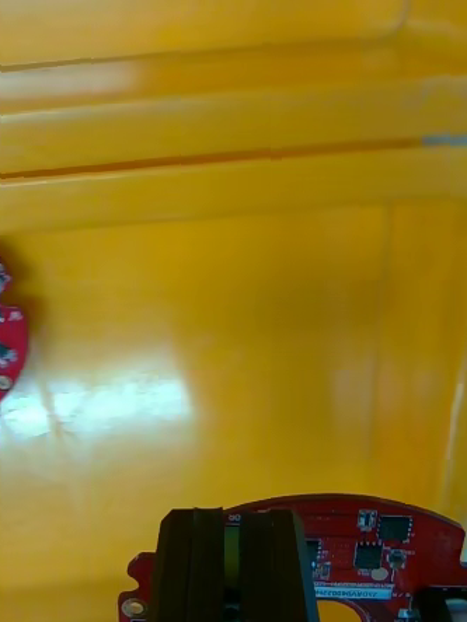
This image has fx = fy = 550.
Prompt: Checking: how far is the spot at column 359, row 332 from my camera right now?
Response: About 24.4 centimetres.

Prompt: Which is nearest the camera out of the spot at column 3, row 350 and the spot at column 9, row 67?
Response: The spot at column 9, row 67.

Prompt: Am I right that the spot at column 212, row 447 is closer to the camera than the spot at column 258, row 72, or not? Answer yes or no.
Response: No.

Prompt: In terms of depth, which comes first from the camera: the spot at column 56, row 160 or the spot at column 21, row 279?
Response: The spot at column 56, row 160.

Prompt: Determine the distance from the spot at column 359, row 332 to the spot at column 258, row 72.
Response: About 13.1 centimetres.

